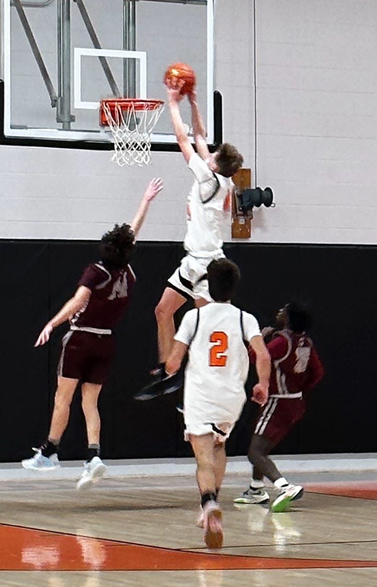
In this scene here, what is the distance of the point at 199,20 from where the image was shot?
12992mm

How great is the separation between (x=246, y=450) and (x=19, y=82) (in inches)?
195

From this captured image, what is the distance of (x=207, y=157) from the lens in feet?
31.8

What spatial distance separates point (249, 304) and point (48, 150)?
2930 mm

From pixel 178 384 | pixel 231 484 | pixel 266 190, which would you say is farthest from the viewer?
pixel 266 190

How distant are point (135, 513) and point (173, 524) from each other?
31.6 inches

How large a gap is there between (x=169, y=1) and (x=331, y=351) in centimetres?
451

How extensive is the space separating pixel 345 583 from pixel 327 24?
9.64m

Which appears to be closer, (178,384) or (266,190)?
(178,384)

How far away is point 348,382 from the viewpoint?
14258mm

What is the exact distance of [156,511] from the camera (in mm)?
9438

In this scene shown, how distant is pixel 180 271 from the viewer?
9.83 meters

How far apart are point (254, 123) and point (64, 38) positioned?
274cm

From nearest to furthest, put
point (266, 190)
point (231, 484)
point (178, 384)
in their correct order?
point (178, 384), point (231, 484), point (266, 190)

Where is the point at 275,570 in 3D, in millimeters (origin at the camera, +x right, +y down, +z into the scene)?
(480, 1518, 6496)

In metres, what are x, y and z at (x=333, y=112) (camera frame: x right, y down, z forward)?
(1.78, -2.21, 14.46)

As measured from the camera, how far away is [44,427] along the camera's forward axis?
42.9 ft

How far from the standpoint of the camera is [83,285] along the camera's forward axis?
9492mm

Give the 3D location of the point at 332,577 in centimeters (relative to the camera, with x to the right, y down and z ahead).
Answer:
(77, 151, 630)

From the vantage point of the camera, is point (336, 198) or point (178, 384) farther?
point (336, 198)

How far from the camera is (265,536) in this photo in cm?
790

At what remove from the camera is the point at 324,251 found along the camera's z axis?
46.5 ft
